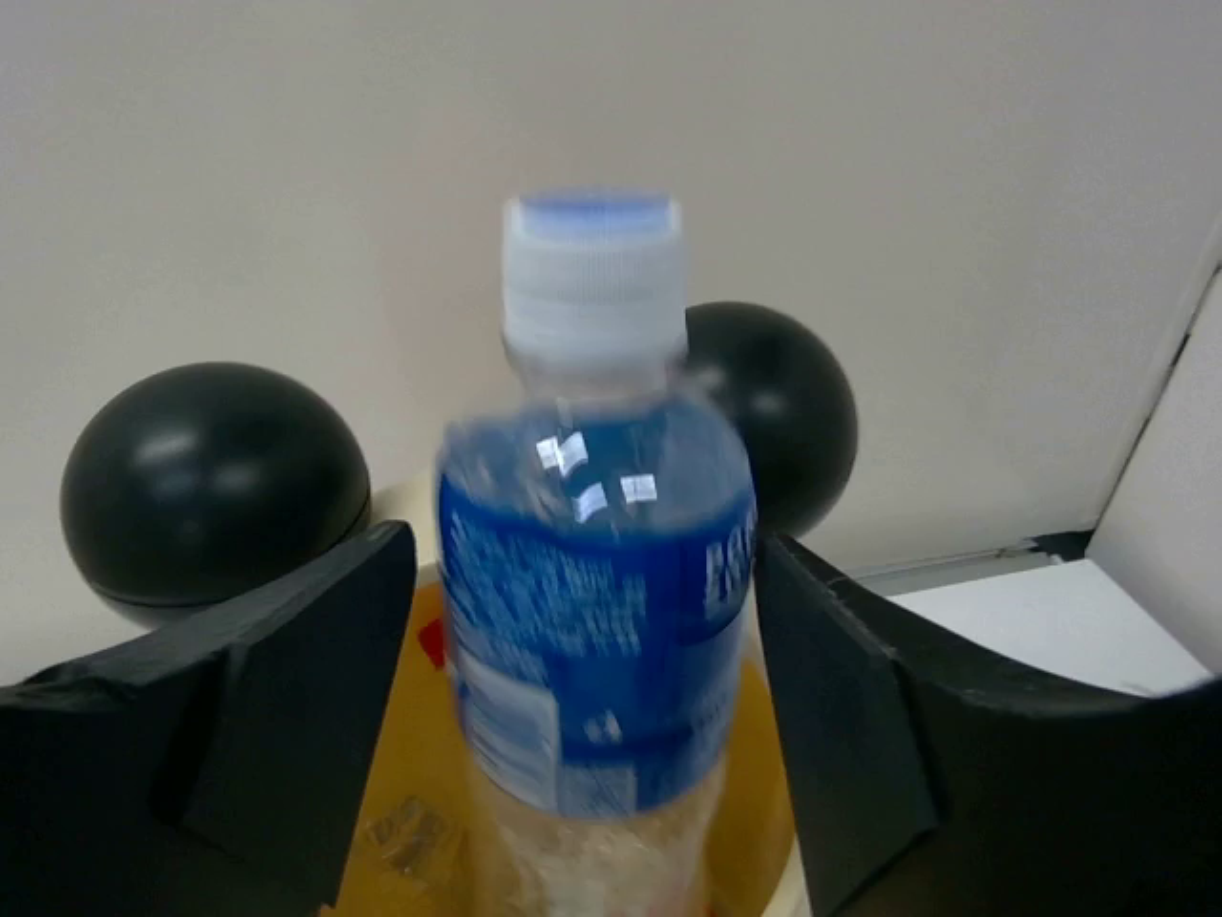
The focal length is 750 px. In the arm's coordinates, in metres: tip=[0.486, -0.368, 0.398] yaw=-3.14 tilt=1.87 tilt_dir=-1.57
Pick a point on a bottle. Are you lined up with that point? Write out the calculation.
Bottle: at (596, 507)
Spot straight below the gripper: (580, 549)
Error right in the image ≈ 0.004 m
Error up in the image ≈ -0.020 m, ignoring height (the point only appears above the landing spot because of the viewpoint)
Image right, in the arm's axes = (cos(yaw), sin(yaw)) = (cos(-3.14), sin(-3.14)) = (-1.000, -0.002)
Image up, in the arm's axes = (-sin(yaw), cos(yaw)) = (0.002, -1.000)
Move = error right × image right + error up × image up = 0.004 × (-1.000, -0.002) + (-0.020) × (0.002, -1.000) = (-0.004, 0.020) m
New position = tip + move = (0.486, -0.368) + (-0.004, 0.020) = (0.482, -0.348) m
Length of the move = √((-0.004)² + 0.020²) = 0.02040 m
Lined up (within 0.02 m)? 0.02040 ≥ 0.02, so no
